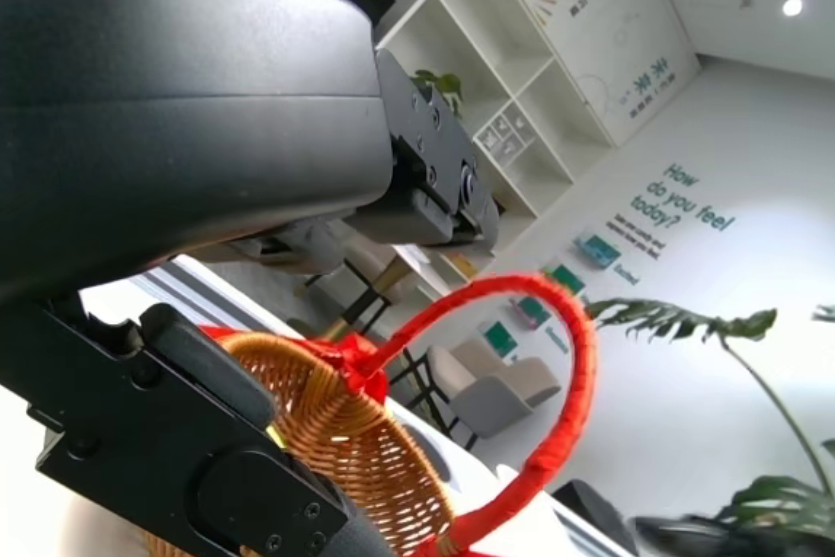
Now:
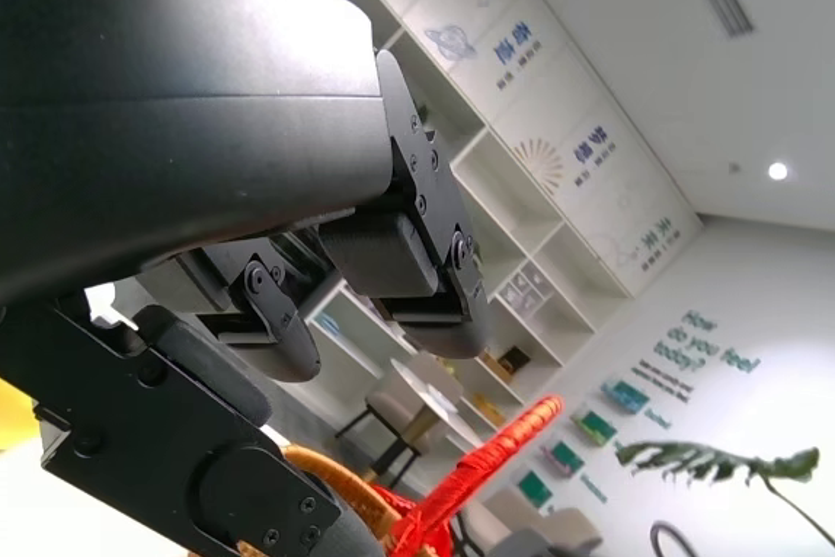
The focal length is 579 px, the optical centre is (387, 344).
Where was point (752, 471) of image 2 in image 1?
[711, 330]
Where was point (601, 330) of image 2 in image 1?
[580, 181]
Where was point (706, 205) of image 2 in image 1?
[707, 45]
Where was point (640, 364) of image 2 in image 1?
[616, 218]
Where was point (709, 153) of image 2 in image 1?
out of view
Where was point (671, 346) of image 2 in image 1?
[649, 201]
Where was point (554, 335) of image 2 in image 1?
[532, 184]
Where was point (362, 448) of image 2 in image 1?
[333, 296]
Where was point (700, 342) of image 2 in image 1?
[678, 198]
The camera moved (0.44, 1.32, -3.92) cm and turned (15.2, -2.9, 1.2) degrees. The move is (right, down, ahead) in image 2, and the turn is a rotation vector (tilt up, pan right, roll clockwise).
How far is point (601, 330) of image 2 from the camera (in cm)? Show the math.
Same point in image 1: (580, 181)
Lens distortion: small
Corrected for the turn = (580, 181) rotated by (-15.2, 2.9, -1.2) degrees = (603, 333)
Disparity in y = 333 - 330 = 3 px, too small to triangulate
Depth by eye ≈ 404.9 cm
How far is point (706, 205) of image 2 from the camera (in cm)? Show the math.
Same point in image 1: (707, 45)
Lens distortion: small
Corrected for the turn = (707, 45) rotated by (-15.2, 2.9, -1.2) degrees = (709, 208)
Disparity in x = 709 - 706 = 3 px, too small to triangulate
Depth by eye ≈ 381.2 cm
